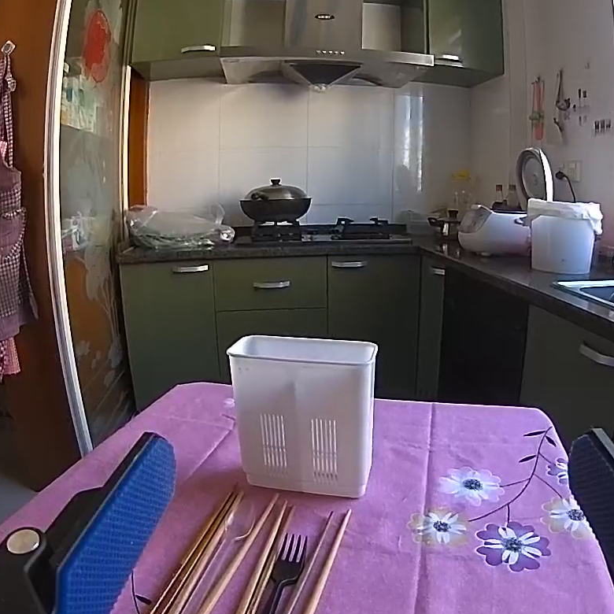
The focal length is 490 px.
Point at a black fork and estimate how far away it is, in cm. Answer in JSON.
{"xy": [289, 565], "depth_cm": 37.6}
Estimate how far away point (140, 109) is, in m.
2.06
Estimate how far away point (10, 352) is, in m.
1.25
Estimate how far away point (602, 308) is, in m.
0.97
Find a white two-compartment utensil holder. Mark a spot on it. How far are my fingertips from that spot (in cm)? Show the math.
Where the fingertips would meet: at (369, 439), depth: about 12.9 cm
White two-compartment utensil holder: at (301, 391), depth: about 45.5 cm
Ahead = object depth - fingertip depth = 45.5 - 12.9 = 32.6 cm
Right of the fingertips: about -6.2 cm
Down from the fingertips: about 4.5 cm
Total distance = sqrt(ahead^2 + right^2 + down^2) = sqrt(32.6^2 + (-6.2)^2 + 4.5^2) = 33.5 cm
